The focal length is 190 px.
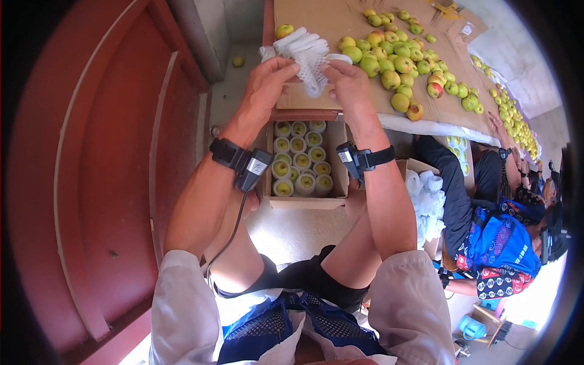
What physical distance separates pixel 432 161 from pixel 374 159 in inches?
24.83

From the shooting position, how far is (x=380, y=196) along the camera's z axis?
0.285 m

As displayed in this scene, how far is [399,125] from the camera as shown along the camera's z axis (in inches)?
17.89

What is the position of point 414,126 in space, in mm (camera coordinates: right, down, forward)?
(384, -193, 462)

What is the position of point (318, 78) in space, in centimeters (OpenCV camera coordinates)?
(5.3, -21.2, 30.9)

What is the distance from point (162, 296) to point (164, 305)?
0.015 meters

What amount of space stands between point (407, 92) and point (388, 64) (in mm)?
109

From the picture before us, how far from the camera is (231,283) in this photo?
370mm

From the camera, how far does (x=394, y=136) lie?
886 millimetres

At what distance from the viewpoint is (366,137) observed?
0.863 ft

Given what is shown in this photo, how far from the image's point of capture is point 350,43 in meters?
0.426

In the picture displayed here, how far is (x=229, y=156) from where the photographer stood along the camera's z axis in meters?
0.255

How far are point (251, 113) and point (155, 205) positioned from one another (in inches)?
14.84

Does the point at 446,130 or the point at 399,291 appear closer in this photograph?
the point at 399,291

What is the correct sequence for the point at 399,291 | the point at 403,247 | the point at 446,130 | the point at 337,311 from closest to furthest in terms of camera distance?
the point at 399,291, the point at 403,247, the point at 337,311, the point at 446,130

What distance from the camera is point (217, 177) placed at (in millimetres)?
264

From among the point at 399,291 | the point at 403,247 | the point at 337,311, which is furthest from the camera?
the point at 337,311

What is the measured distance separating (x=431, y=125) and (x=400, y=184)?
414mm

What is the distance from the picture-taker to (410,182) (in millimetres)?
610

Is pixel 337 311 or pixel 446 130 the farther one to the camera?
pixel 446 130

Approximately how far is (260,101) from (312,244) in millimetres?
696

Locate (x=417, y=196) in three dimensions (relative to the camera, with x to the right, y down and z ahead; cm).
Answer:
(52.1, 3.0, 63.6)
